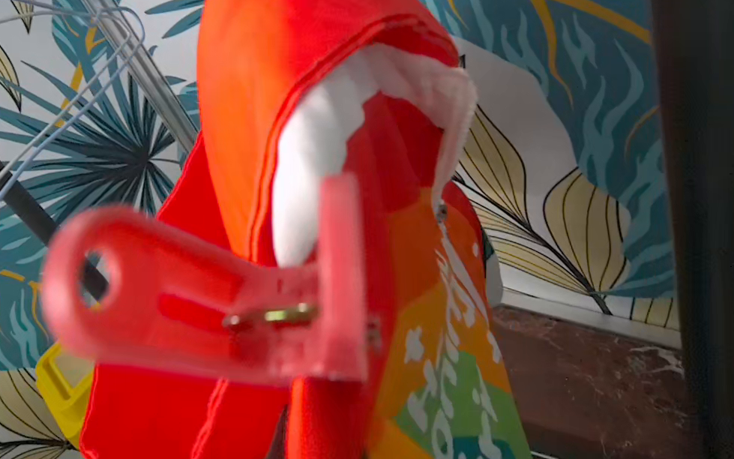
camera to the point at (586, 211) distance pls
23 in

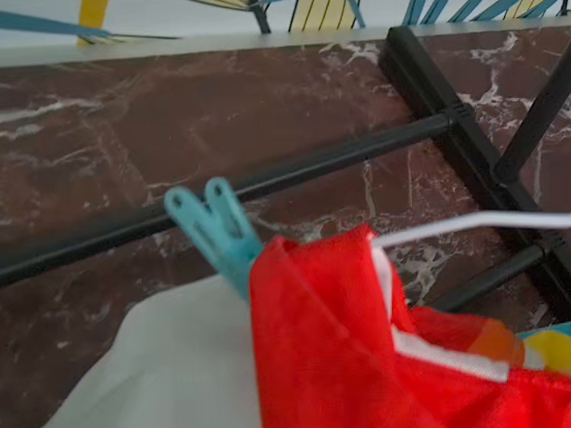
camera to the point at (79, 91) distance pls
21 in

